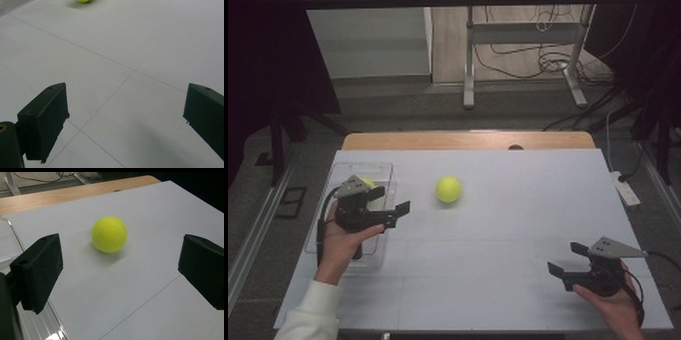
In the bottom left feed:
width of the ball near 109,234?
6.1 centimeters.

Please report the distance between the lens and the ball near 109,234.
24.9 centimeters.

